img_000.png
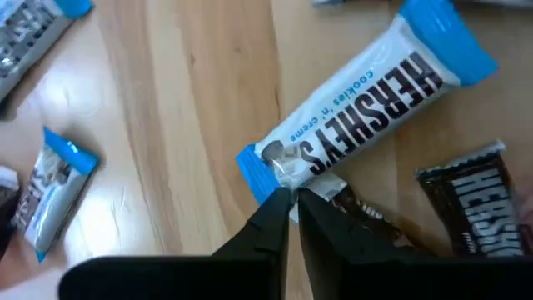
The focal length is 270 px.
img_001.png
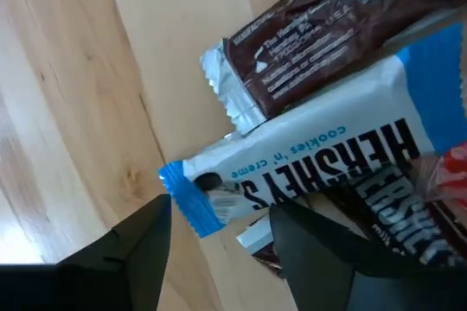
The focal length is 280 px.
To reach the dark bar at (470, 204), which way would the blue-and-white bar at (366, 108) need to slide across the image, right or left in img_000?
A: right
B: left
A
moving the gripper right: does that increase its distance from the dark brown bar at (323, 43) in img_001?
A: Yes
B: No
B
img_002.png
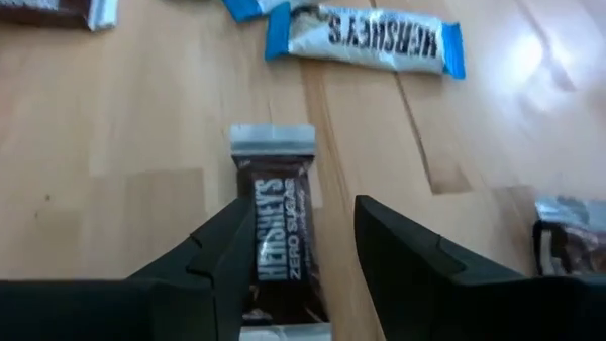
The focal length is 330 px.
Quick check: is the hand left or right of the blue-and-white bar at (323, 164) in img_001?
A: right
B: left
B
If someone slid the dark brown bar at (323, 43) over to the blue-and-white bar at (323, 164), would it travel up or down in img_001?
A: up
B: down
B
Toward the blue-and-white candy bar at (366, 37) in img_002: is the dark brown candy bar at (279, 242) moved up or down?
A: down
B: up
B
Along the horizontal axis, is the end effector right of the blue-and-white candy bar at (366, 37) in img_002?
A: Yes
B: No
B
